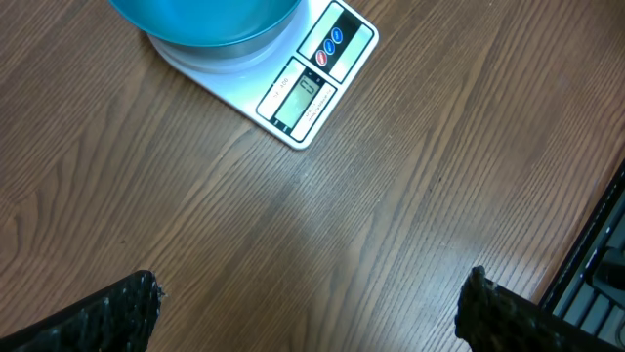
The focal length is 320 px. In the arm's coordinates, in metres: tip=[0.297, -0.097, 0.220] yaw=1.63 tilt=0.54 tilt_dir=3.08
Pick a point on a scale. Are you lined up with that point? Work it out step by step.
Scale: pixel (283, 83)
Going straight down, the gripper lands at: (296, 228)
Offset right in the image ≈ -0.015 m
Offset up in the image ≈ 0.141 m
Image right, in the arm's axes = (cos(yaw), sin(yaw)) = (cos(1.63), sin(1.63)) = (-0.059, 0.998)
Image up, in the arm's axes = (-sin(yaw), cos(yaw)) = (-0.998, -0.059)
Move = offset right × image right + offset up × image up = -0.015 × (-0.059, 0.998) + 0.141 × (-0.998, -0.059) = (-0.140, -0.023) m
New position = tip + move = (0.297, -0.097) + (-0.140, -0.023) = (0.157, -0.120) m
Distance to move = √((-0.140)² + (-0.023)²) = 0.142 m
Lined up (within 0.02 m)? 0.142 ≥ 0.02, so no
